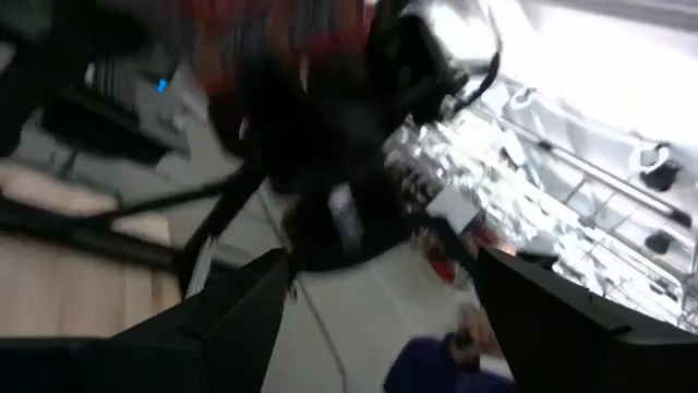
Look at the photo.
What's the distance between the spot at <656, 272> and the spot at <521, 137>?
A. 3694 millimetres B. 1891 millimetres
B
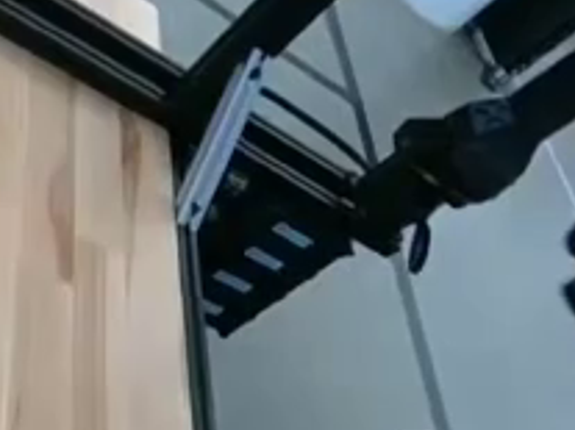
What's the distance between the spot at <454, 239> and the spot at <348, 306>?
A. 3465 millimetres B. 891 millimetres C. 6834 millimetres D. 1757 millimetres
B
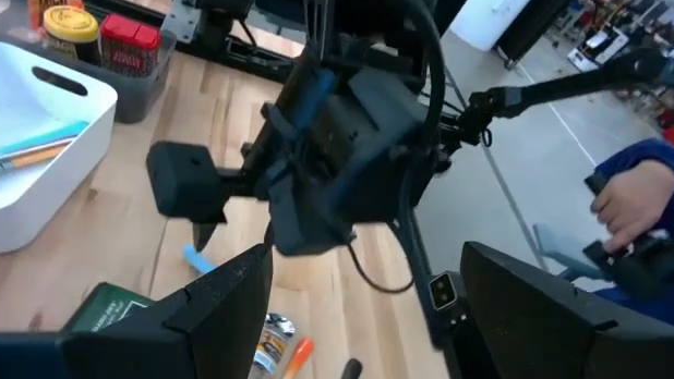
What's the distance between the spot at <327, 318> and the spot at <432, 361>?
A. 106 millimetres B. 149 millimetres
B
